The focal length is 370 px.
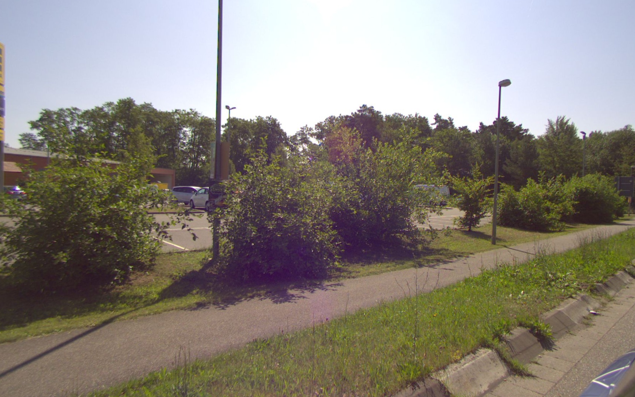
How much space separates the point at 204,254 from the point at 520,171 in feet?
234

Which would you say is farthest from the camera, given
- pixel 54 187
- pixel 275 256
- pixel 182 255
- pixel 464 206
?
pixel 464 206

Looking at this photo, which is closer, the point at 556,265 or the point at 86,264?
the point at 86,264

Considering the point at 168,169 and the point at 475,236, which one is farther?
the point at 168,169

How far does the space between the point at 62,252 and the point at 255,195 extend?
3.78 meters

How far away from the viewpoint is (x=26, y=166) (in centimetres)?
706

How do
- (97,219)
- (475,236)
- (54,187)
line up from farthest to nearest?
(475,236) > (97,219) > (54,187)

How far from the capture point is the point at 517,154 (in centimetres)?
6677

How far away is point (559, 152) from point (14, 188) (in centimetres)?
8111

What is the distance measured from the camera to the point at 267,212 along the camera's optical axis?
7.74m

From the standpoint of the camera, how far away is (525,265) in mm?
8828

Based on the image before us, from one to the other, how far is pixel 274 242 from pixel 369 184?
6.94 metres

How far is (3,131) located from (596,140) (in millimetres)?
88212

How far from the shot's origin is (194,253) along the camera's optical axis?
380 inches

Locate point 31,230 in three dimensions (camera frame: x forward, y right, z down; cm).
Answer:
(627, -493, 53)

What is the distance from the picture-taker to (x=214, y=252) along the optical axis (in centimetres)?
889

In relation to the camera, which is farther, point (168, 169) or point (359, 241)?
point (168, 169)

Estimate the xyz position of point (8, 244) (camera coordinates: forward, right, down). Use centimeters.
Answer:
(650, -553, 79)

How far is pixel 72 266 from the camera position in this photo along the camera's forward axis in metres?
6.25

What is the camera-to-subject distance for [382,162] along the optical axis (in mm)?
14293

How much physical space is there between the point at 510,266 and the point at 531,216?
16.4m

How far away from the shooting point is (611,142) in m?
67.4

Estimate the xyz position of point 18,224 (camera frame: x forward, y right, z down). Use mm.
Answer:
(6379, -5256, 430)
